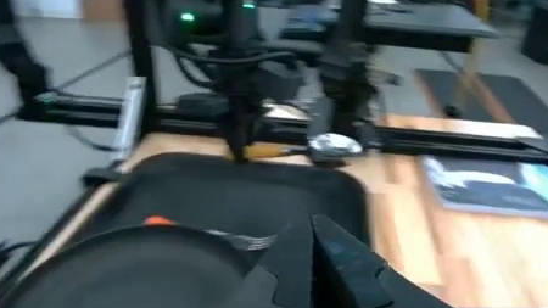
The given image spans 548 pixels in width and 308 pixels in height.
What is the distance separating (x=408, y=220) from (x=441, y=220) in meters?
0.05

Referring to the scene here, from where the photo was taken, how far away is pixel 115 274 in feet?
1.36

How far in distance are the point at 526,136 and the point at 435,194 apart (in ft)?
0.97

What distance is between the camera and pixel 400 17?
108.0 cm

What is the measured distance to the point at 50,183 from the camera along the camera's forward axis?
6.702 feet

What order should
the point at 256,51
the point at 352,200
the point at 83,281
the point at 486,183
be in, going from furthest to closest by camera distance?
the point at 486,183 → the point at 352,200 → the point at 256,51 → the point at 83,281

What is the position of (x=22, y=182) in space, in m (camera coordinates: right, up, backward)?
(-1.310, -0.146, -2.034)

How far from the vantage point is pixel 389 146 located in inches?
27.38

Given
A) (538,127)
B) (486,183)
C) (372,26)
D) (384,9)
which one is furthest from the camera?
(538,127)

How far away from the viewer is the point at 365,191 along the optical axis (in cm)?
55.6

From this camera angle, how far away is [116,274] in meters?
0.42

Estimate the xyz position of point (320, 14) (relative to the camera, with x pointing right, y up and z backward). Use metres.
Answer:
(0.155, 0.463, -1.306)

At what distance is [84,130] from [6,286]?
0.43 metres

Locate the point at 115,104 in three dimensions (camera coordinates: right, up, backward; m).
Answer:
(-0.320, 0.101, -0.793)

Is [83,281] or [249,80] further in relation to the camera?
[249,80]

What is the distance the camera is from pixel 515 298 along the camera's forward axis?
423 mm

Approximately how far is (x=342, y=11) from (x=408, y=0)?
84.1cm

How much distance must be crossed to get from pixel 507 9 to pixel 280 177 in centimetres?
579.6

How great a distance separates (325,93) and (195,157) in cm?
24.8

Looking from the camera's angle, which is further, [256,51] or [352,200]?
[352,200]

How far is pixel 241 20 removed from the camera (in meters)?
0.44

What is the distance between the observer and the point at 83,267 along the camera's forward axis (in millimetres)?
409

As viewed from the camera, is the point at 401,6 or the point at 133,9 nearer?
the point at 133,9
